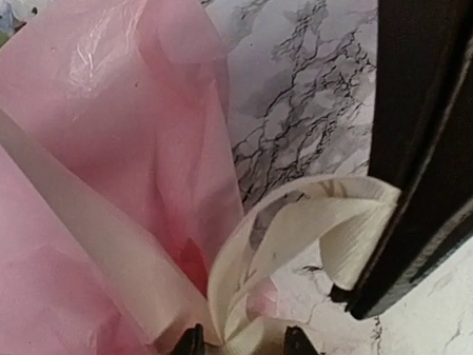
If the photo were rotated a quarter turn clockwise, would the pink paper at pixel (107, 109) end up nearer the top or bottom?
Top
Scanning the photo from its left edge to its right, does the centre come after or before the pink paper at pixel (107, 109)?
After
